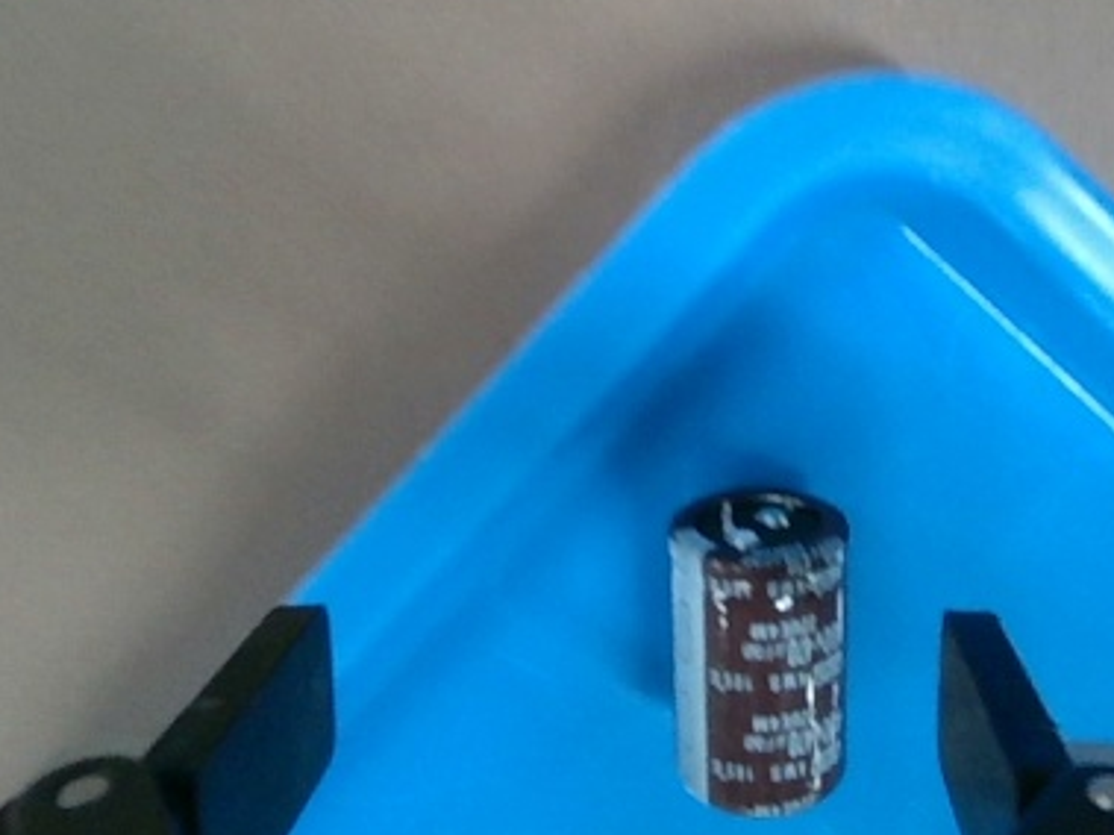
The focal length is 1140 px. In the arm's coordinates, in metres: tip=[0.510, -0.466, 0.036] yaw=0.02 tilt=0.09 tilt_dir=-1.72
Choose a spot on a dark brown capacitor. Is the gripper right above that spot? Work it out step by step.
Dark brown capacitor: pixel (765, 651)
Where the gripper would land: (652, 554)
Error right in the image ≈ 0.019 m
Error up in the image ≈ -0.002 m
Image right, in the arm's axes = (cos(yaw), sin(yaw)) = (cos(0.02), sin(0.02)) = (1.000, 0.020)
Image up, in the arm's axes = (-sin(yaw), cos(yaw)) = (-0.020, 1.000)
Move = error right × image right + error up × image up = 0.019 × (1.000, 0.020) + (-0.002) × (-0.020, 1.000) = (0.019, -0.002) m
Target = tip + move = (0.510, -0.466) + (0.019, -0.002) = (0.529, -0.468) m
Length of the move = √(0.019² + (-0.002)²) = 0.019 m
Lined up (within 0.02 m)? 0.019 < 0.02, so yes
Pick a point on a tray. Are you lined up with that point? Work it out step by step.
Tray: pixel (1050, 239)
Where the gripper would land: (652, 554)
Error right in the image ≈ 0.060 m
Error up in the image ≈ 0.062 m
Image right, in the arm's axes = (cos(yaw), sin(yaw)) = (cos(0.02), sin(0.02)) = (1.000, 0.020)
Image up, in the arm's axes = (-sin(yaw), cos(yaw)) = (-0.020, 1.000)
Move = error right × image right + error up × image up = 0.060 × (1.000, 0.020) + 0.062 × (-0.020, 1.000) = (0.059, 0.063) m
Target = tip + move = (0.510, -0.466) + (0.059, 0.063) = (0.569, -0.403) m
Length of the move = √(0.059² + 0.063²) = 0.086 m
Lined up (within 0.02 m)? 0.086 ≥ 0.02, so no
